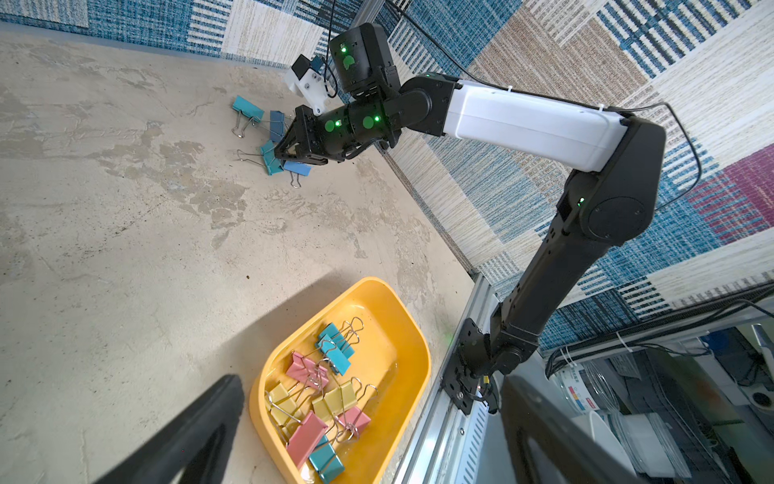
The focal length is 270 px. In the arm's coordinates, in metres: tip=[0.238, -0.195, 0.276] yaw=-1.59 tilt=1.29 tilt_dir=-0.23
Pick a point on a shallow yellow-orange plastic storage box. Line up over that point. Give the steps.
Shallow yellow-orange plastic storage box: pixel (391, 358)
Spot straight below the gripper: (207, 461)
Offset right in the image: about 0.223 m
Offset up in the image: about 0.133 m
Image right, in the arm's axes = (cos(yaw), sin(yaw)) = (cos(-1.59), sin(-1.59)) = (-0.019, -1.000)
Image up, in the arm's axes = (-sin(yaw), cos(yaw)) = (1.000, -0.019)
Move = offset right * image right + offset up * image up = 0.223 * (-0.019, -1.000) + 0.133 * (1.000, -0.019) = (0.129, -0.226) m
Target = tip + move = (0.238, -0.195) + (0.129, -0.226) = (0.367, -0.421) m
Length of the move = sqrt(0.129^2 + (-0.226)^2) = 0.260 m
Lined up before the move (within 0.02 m)? 0.260 >= 0.02, so no
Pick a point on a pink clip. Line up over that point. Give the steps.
Pink clip: pixel (307, 436)
Spot straight below the gripper: (207, 461)
Offset right in the image: about 0.084 m
Offset up in the image: about 0.022 m
Image right, in the arm's axes = (cos(yaw), sin(yaw)) = (cos(-1.59), sin(-1.59)) = (-0.019, -1.000)
Image up, in the arm's axes = (-sin(yaw), cos(yaw)) = (1.000, -0.019)
Move = offset right * image right + offset up * image up = 0.084 * (-0.019, -1.000) + 0.022 * (1.000, -0.019) = (0.020, -0.084) m
Target = tip + move = (0.238, -0.195) + (0.020, -0.084) = (0.258, -0.279) m
Length of the move = sqrt(0.020^2 + (-0.084)^2) = 0.086 m
Lined up before the move (within 0.02 m)? 0.086 >= 0.02, so no
